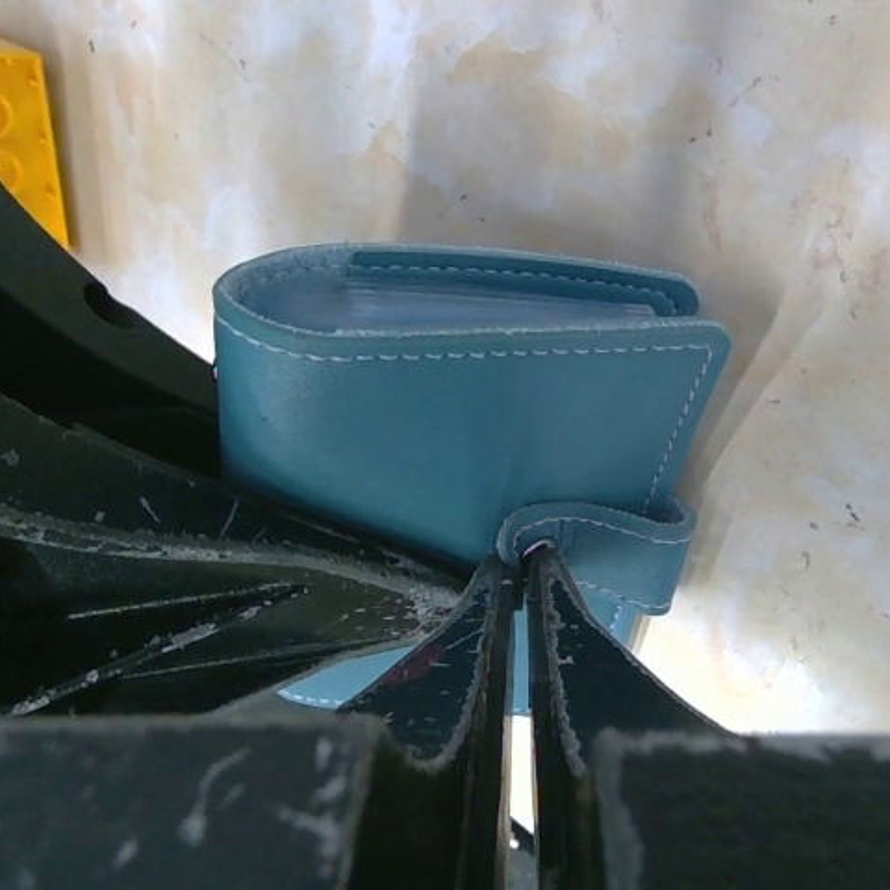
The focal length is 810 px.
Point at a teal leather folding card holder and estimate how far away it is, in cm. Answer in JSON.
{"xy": [464, 390], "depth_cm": 11.8}
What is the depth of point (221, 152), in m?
0.20
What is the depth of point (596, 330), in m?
0.12
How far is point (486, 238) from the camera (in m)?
0.16
